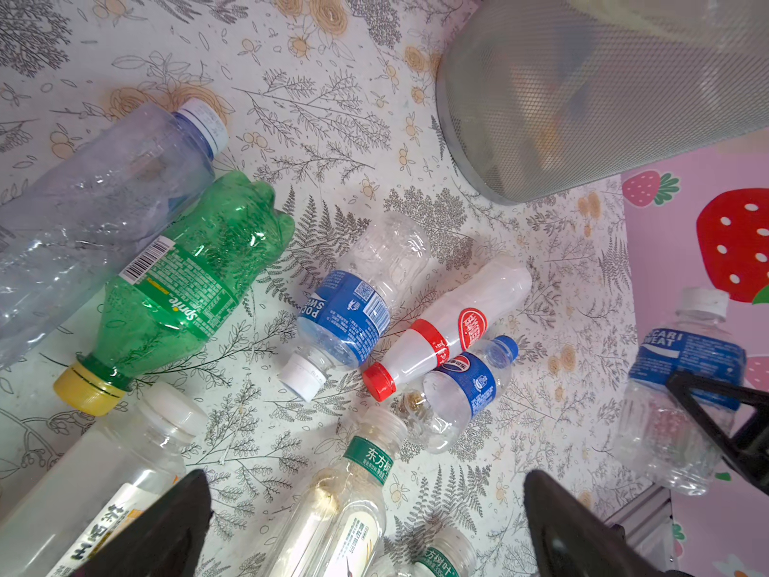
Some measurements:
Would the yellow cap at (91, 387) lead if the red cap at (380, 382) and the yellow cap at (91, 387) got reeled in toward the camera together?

yes

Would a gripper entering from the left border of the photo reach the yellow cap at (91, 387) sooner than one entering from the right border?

yes

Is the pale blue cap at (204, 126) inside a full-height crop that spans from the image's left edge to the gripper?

yes

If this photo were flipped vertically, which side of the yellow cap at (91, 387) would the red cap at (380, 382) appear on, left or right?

right

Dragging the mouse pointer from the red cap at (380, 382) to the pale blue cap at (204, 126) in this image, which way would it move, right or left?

left

